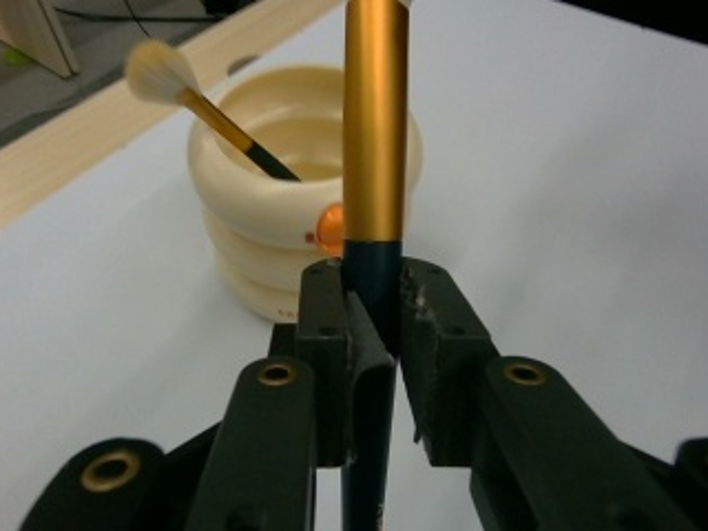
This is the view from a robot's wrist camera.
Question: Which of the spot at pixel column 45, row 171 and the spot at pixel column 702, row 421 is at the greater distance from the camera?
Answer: The spot at pixel column 45, row 171.

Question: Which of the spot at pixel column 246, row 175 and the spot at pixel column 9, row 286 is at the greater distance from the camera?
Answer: The spot at pixel column 9, row 286.

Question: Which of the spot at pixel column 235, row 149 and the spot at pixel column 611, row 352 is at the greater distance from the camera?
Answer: The spot at pixel column 611, row 352.

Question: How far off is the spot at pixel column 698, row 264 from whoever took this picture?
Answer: ~29.8 cm.

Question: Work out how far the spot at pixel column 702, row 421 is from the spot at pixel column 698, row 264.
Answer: ~10.3 cm.

